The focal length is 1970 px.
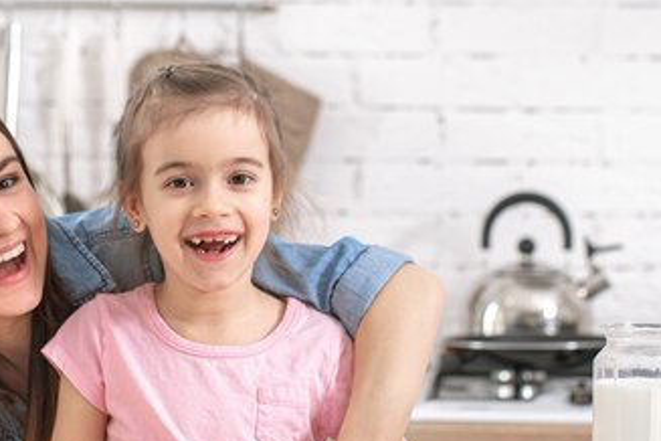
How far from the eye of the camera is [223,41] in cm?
373

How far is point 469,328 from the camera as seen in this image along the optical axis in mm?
3606

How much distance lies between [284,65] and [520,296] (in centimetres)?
64

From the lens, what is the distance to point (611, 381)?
5.96 ft

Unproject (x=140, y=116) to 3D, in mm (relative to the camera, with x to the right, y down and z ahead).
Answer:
(-210, -115, 2175)

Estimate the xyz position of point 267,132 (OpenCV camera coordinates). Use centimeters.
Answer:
(-7, -10, 217)

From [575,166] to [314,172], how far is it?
1.60 feet

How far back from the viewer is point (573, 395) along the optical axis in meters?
3.25

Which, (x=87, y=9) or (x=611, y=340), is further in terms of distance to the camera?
(x=87, y=9)

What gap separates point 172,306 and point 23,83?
1599 mm

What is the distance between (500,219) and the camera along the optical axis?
3.74m

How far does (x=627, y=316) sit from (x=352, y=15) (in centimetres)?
76

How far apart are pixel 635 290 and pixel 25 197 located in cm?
178

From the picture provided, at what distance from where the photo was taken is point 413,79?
3.71m

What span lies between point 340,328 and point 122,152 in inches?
12.7

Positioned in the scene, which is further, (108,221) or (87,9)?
(87,9)

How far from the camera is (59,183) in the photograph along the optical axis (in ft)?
12.1

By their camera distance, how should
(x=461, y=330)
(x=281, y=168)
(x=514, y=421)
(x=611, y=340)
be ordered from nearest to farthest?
1. (x=611, y=340)
2. (x=281, y=168)
3. (x=514, y=421)
4. (x=461, y=330)

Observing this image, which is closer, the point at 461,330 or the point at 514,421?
the point at 514,421

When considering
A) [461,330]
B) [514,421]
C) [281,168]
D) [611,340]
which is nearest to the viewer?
[611,340]

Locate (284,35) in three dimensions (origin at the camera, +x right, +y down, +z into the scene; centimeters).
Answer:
(-9, -35, 372)

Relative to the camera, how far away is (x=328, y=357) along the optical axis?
2.22 metres

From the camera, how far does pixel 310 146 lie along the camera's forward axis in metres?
3.70
